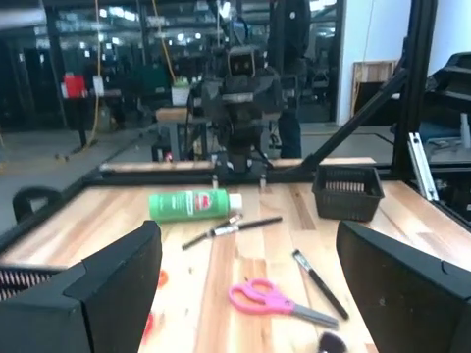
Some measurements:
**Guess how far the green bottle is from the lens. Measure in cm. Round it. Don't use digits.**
Fifty-five centimetres.

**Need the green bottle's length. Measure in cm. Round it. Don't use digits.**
Sixteen centimetres.

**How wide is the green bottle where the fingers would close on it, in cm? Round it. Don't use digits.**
Five centimetres.

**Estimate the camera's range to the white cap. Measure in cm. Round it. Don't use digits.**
Fifty-seven centimetres.

